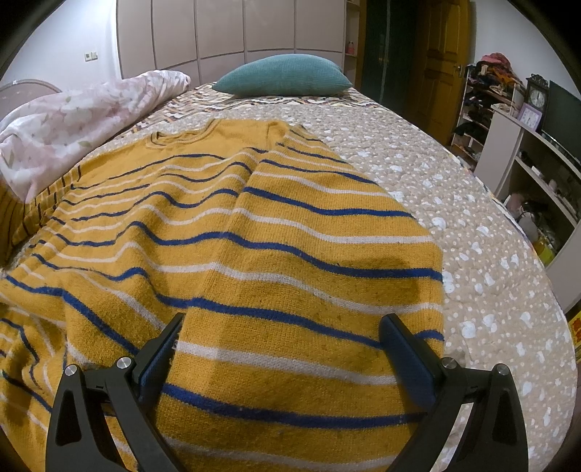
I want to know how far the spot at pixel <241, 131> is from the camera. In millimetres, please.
273 mm
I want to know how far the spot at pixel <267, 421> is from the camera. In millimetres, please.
69 mm
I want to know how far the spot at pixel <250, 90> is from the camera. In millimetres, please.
556 mm
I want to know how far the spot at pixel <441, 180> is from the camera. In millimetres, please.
204 mm
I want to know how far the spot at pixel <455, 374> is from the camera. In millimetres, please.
54 mm
